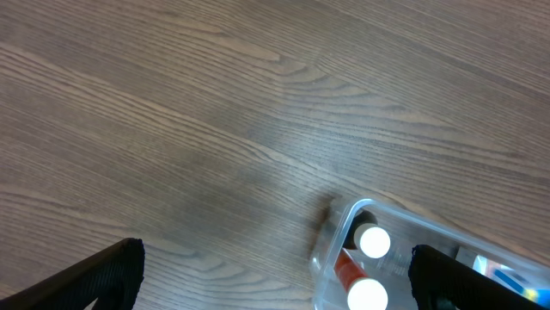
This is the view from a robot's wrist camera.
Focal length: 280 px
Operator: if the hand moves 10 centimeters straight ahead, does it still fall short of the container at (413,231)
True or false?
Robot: true
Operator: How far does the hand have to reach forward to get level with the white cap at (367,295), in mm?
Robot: 90 millimeters.
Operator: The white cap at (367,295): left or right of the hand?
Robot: Right, that's it.
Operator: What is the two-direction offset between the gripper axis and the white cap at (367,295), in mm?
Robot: You'd move 79 millimeters to the right and 140 millimeters down.
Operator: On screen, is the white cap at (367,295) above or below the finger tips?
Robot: The white cap at (367,295) appears below the finger tips in the picture.
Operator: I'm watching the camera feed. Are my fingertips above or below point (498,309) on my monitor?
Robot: The fingertips appear above point (498,309) in the shot.
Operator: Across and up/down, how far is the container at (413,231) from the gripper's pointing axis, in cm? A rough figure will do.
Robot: The alignment correction needed for the container at (413,231) in the end effector's frame is 19 centimeters to the right and 19 centimeters down.
